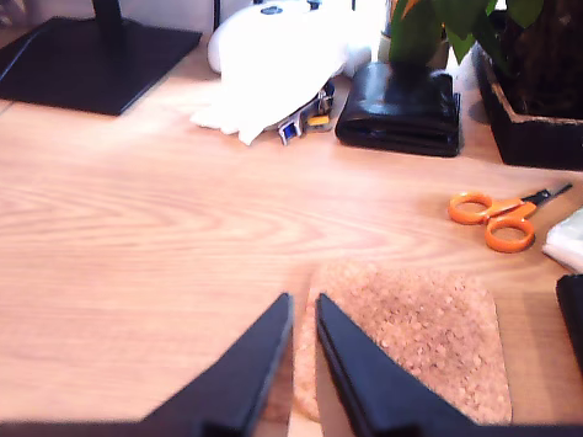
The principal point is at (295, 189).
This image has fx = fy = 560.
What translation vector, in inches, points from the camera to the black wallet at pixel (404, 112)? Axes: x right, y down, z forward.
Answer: (3.3, -2.3, 17.0)
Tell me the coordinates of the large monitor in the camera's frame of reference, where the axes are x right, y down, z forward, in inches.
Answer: (-7.6, -4.7, 21.5)
